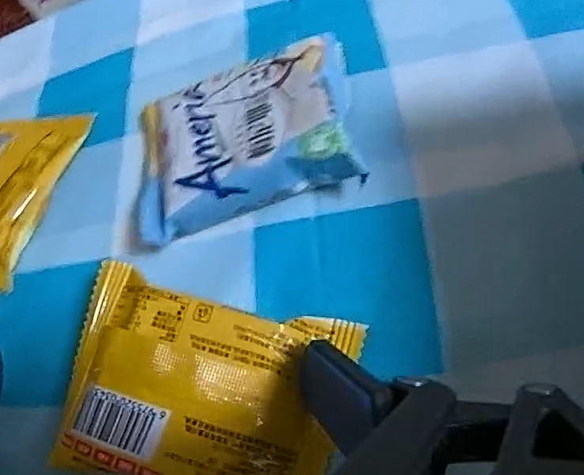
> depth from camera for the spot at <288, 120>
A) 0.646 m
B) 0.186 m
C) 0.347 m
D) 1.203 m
B) 0.186 m
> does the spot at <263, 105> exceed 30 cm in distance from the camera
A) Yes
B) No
B) No
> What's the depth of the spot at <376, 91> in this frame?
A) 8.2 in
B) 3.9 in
A) 8.2 in
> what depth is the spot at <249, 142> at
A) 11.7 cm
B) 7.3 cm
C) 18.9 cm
C) 18.9 cm
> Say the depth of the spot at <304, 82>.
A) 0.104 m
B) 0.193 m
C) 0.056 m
B) 0.193 m
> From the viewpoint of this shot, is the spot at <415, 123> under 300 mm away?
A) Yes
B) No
A) Yes
